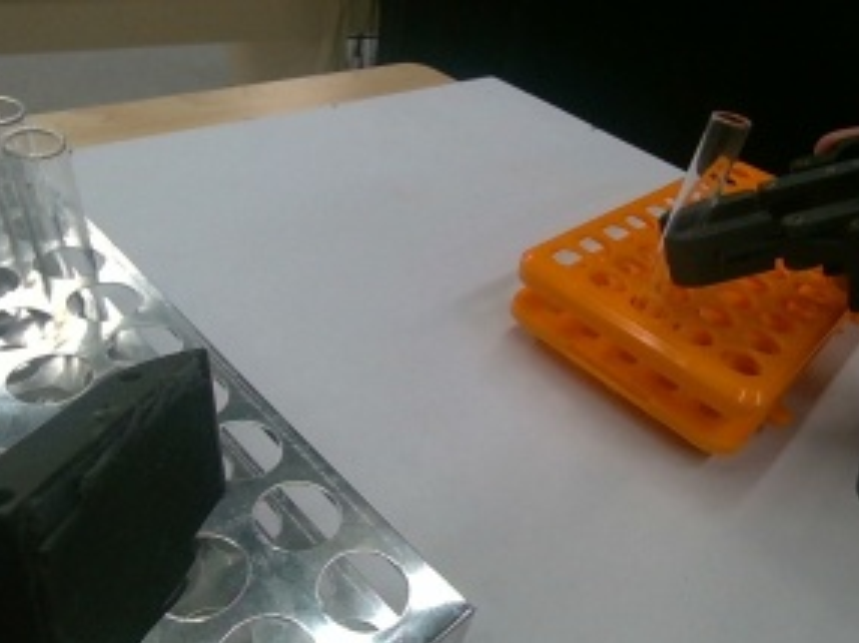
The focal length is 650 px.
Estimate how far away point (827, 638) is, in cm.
23.4
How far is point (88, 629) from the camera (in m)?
0.06
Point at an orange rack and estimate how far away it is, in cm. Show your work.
Position in the image: (698, 353)
Edges: (558, 237), (794, 381)
Apparent size = sqrt((794 - 558)^2 + (381 - 237)^2) = 276 px
Real size ≈ 12.3 cm
Distance = focal length * real size / apparent size = 650 * 12.3 / 276 = 29.0 cm
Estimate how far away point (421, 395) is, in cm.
28.9
